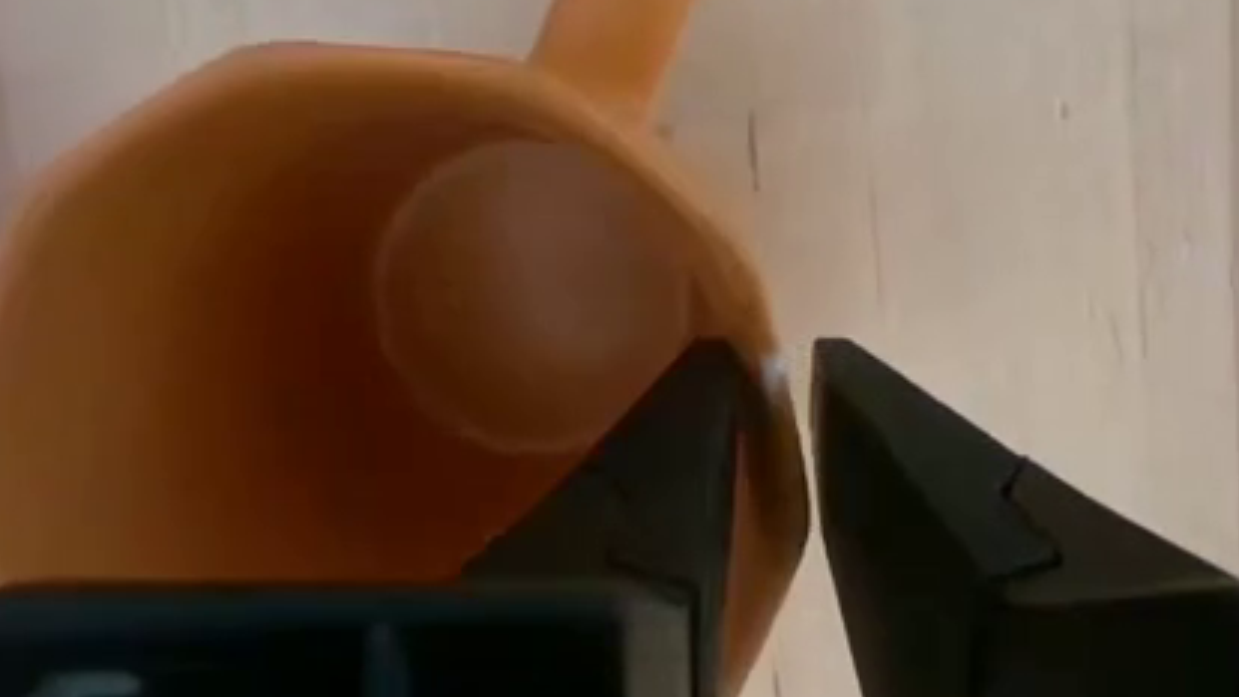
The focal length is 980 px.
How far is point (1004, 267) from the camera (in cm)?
19.1
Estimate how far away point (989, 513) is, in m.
0.067
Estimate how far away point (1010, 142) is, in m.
0.188
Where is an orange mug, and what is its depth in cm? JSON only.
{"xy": [351, 282], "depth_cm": 16.5}
